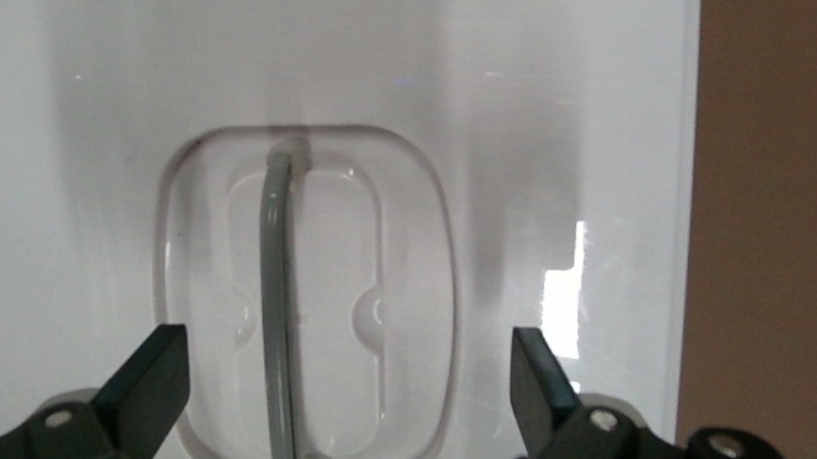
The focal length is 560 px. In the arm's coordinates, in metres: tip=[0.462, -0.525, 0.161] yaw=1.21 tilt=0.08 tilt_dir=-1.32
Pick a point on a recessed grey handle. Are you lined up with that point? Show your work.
Recessed grey handle: at (277, 313)
Where the gripper would land: (354, 336)
Error right in the picture ~ -0.023 m
Error up in the picture ~ 0.010 m
Picture right, in the arm's axes = (cos(yaw), sin(yaw)) = (cos(1.21), sin(1.21)) = (0.353, 0.936)
Picture up, in the arm's axes = (-sin(yaw), cos(yaw)) = (-0.936, 0.353)
Move = error right * picture right + error up * picture up = -0.023 * (0.353, 0.936) + 0.010 * (-0.936, 0.353) = (-0.017, -0.018) m
Target = tip + move = (0.462, -0.525) + (-0.017, -0.018) = (0.445, -0.543) m
Distance to move = sqrt((-0.017)**2 + (-0.018)**2) = 0.025 m
Lined up (within 0.02 m)? 0.025 >= 0.02, so no
